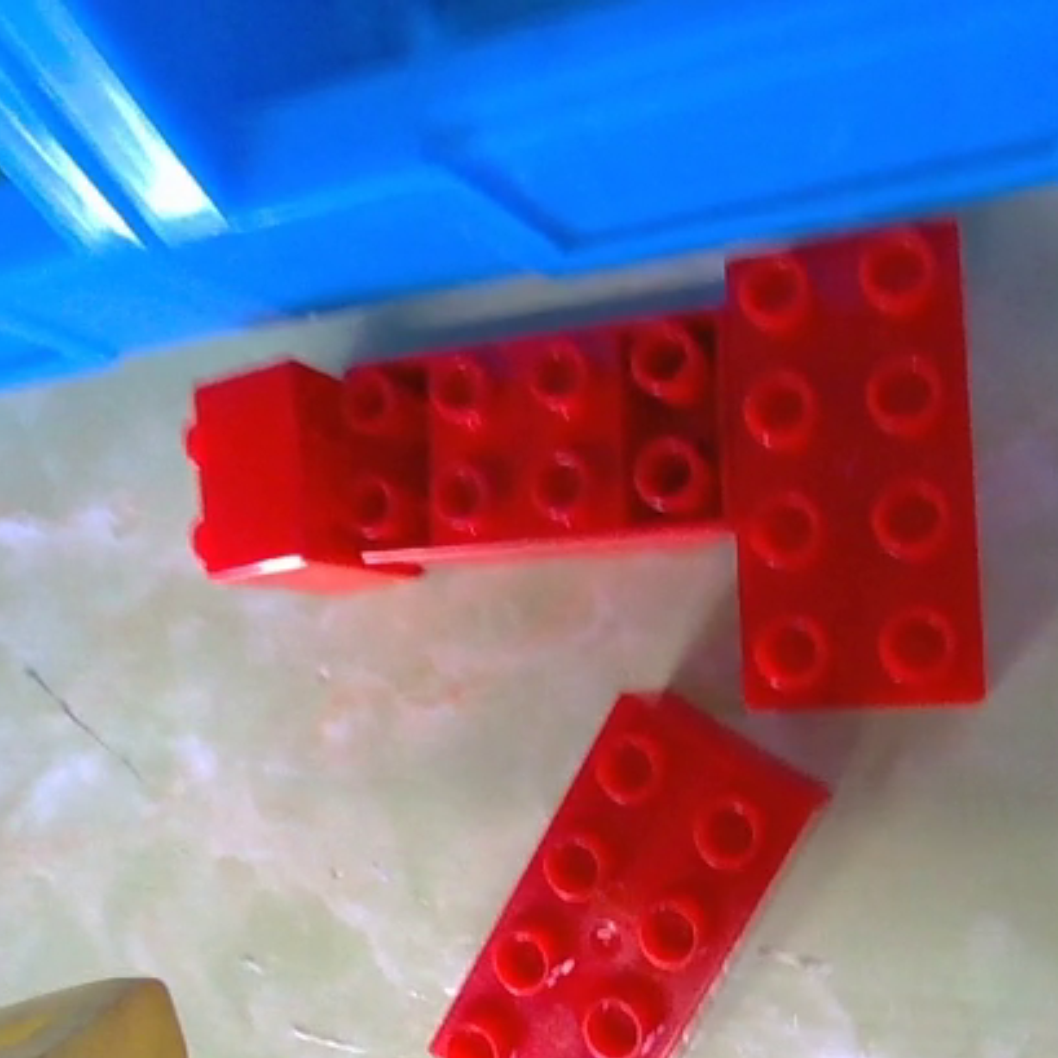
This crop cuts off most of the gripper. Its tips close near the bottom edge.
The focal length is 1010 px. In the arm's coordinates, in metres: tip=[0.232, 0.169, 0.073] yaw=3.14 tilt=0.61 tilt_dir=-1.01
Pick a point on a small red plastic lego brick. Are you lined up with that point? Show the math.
Small red plastic lego brick: pixel (629, 935)
Going straight down, the gripper lands at: (813, 888)
Gap right in the image ≈ -0.021 m
Gap up in the image ≈ -0.003 m
Image right, in the arm's axes = (cos(yaw), sin(yaw)) = (cos(3.14), sin(3.14)) = (-1.000, 0.002)
Image up, in the arm's axes = (-sin(yaw), cos(yaw)) = (-0.002, -1.000)
Move = gap right * image right + gap up * image up = -0.021 * (-1.000, 0.002) + (-0.003) * (-0.002, -1.000) = (0.021, 0.003) m
Goal = tip + move = (0.232, 0.169) + (0.021, 0.003) = (0.253, 0.172) m
Distance to move = sqrt(0.021^2 + 0.003^2) = 0.021 m
Lined up (within 0.02 m)? 0.021 >= 0.02, so no
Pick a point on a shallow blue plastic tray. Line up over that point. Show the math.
Shallow blue plastic tray: pixel (720, 107)
Going straight down, the gripper lands at: (813, 888)
Gap right in the image ≈ 0.005 m (measured in the arm's xy plane; from this camera angle, the point appears left of the landing spot)
Gap up in the image ≈ 0.094 m
Image right, in the arm's axes = (cos(yaw), sin(yaw)) = (cos(3.14), sin(3.14)) = (-1.000, 0.002)
Image up, in the arm's axes = (-sin(yaw), cos(yaw)) = (-0.002, -1.000)
Move = gap right * image right + gap up * image up = 0.005 * (-1.000, 0.002) + 0.094 * (-0.002, -1.000) = (-0.005, -0.094) m
Goal = tip + move = (0.232, 0.169) + (-0.005, -0.094) = (0.227, 0.075) m
Distance to move = sqrt((-0.005)^2 + (-0.094)^2) = 0.094 m
Lined up to begin with (within 0.02 m)? 0.094 >= 0.02, so no
